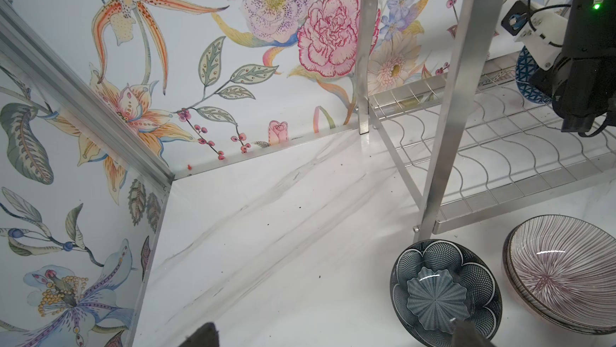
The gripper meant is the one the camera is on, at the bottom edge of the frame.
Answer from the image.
To get my fingers lined up with the dark patterned bowl seen at <444, 289>, which way and how far do I move sideways?
Answer:
right: 141 mm
How far away along the pointing direction is the dark patterned bowl seen at <444, 289> from the gripper fingertips?
Answer:
161 mm
